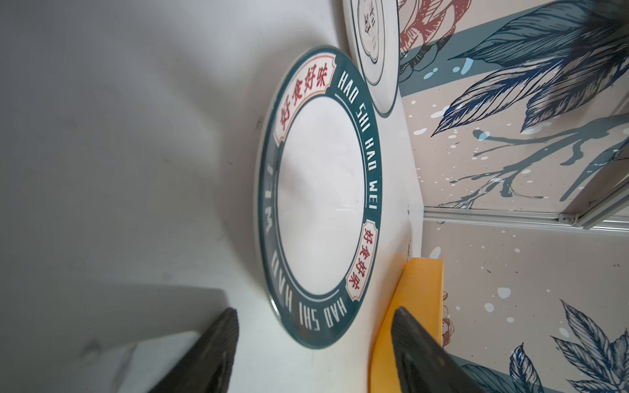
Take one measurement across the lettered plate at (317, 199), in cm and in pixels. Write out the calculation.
Real size: about 15.5 cm
Edge pixels: (309, 346), (327, 46)
Size in the image = sqrt((327 - 309)^2 + (346 - 46)^2) = 301 px
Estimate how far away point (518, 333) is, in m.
0.62
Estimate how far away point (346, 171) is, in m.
0.19
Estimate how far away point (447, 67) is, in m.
0.36
